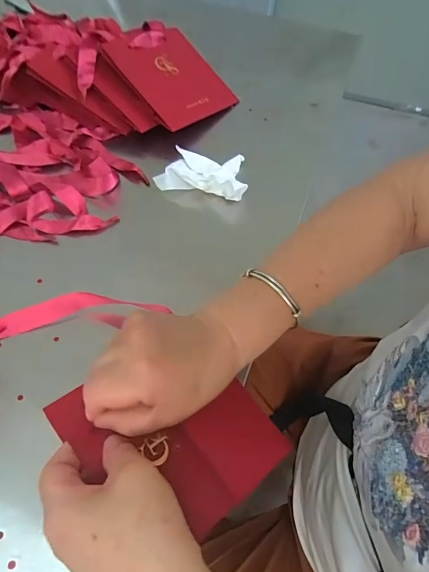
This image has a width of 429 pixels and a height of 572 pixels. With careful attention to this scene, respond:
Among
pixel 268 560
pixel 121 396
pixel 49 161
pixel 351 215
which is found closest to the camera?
pixel 121 396

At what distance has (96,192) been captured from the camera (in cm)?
44.7

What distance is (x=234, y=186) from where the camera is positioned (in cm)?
43.6

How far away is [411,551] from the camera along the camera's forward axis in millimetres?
229

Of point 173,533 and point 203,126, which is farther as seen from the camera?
point 203,126

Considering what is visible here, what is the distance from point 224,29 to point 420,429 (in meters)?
0.91

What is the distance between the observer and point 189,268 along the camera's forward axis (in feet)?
1.65

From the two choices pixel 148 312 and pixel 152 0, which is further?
pixel 152 0

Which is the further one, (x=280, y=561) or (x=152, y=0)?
(x=152, y=0)

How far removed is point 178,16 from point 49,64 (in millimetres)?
452

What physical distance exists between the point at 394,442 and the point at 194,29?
2.973 feet

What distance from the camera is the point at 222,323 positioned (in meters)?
0.28

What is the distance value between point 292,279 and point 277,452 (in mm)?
133

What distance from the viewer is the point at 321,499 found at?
0.36 m

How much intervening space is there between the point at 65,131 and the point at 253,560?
0.57 metres

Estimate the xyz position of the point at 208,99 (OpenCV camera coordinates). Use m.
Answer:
(-0.010, -0.253, 0.543)

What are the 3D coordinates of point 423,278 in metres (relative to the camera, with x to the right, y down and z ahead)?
(0.309, -0.008, 0.575)

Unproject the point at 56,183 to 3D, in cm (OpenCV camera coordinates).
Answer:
(-17.7, -11.1, 43.3)

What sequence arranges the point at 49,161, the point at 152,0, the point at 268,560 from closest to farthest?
the point at 268,560, the point at 49,161, the point at 152,0

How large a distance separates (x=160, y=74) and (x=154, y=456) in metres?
0.48

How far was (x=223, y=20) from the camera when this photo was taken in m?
0.84

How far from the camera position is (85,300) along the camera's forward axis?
35.4cm

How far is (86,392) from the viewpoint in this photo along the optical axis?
0.813 feet
